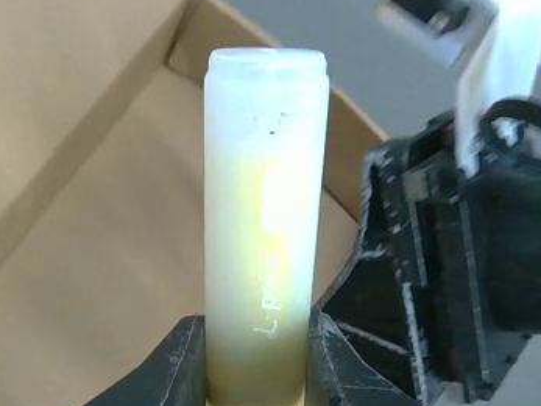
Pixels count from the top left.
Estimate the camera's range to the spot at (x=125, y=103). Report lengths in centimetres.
34.5 cm.

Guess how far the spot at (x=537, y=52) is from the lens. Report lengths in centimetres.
20.9 cm.

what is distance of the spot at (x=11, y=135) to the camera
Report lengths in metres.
0.242 m.

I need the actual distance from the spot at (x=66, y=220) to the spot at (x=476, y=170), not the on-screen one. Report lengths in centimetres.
22.2 cm.

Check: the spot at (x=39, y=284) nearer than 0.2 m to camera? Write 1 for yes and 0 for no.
0

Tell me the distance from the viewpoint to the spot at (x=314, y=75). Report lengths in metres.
0.114 m.

